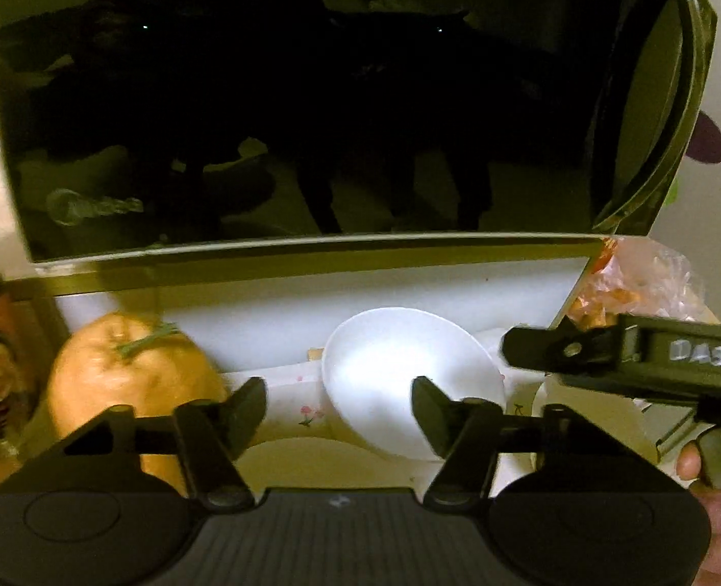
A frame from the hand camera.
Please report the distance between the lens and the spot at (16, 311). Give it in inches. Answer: 5.7 in.
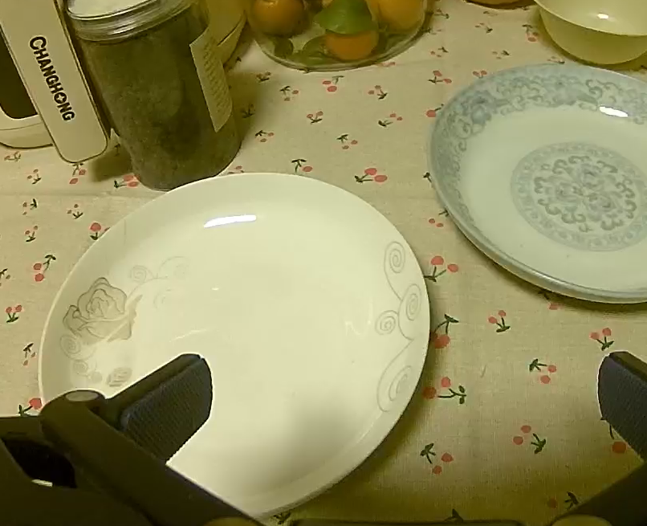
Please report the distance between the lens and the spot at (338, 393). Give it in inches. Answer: 9.5 in.
